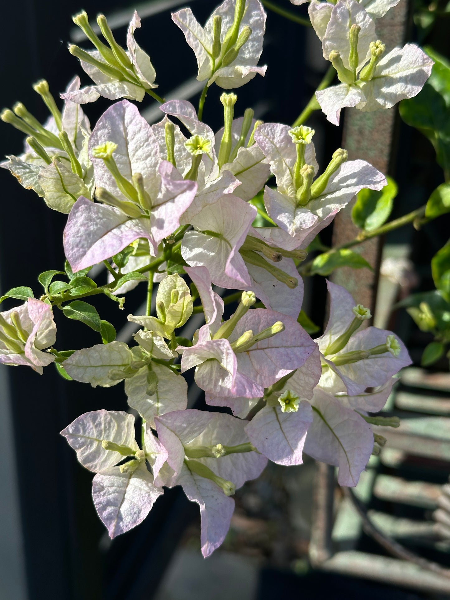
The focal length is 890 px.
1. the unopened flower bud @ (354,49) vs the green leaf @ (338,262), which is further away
The farther one is the green leaf.
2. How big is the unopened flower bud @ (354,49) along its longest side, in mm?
I'd put the unopened flower bud @ (354,49) at 19 mm.
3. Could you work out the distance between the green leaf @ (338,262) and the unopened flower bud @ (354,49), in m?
Around 0.101 m, point to point.
